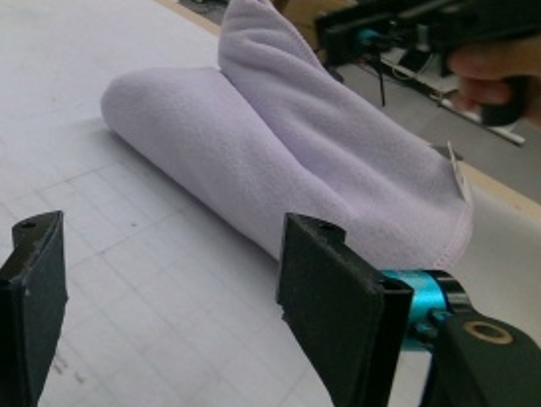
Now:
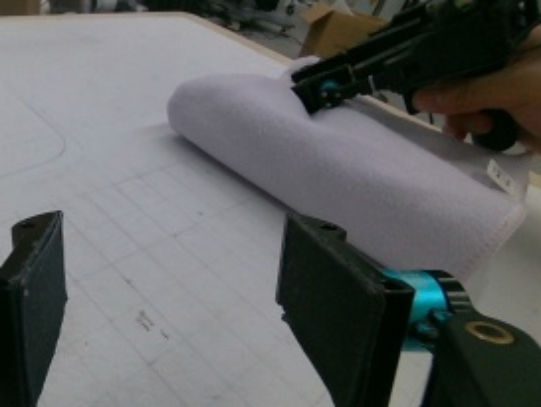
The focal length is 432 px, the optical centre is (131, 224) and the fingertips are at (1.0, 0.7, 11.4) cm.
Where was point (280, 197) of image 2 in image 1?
[216, 208]
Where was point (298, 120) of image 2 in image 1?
[244, 117]
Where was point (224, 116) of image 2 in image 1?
[165, 112]
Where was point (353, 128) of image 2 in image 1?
[301, 129]
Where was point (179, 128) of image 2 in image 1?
[114, 125]
